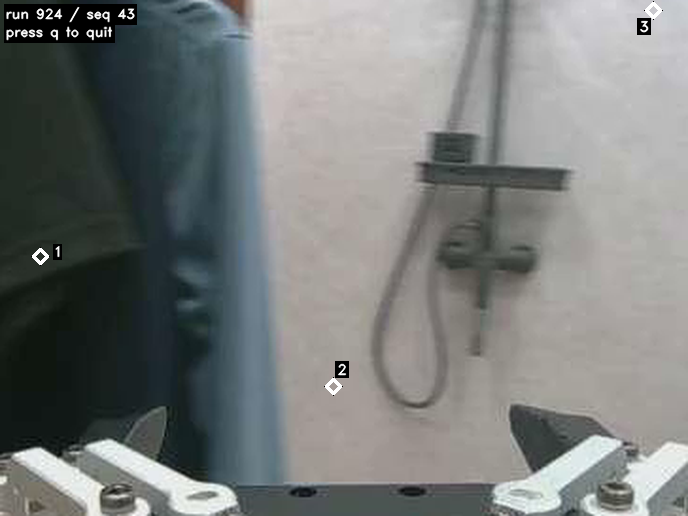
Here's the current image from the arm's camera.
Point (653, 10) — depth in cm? 144.1 centimetres
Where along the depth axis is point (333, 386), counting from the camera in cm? 164.6 centimetres
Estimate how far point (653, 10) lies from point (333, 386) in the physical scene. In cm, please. 98.9 centimetres
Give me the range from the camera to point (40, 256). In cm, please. 37.2 centimetres
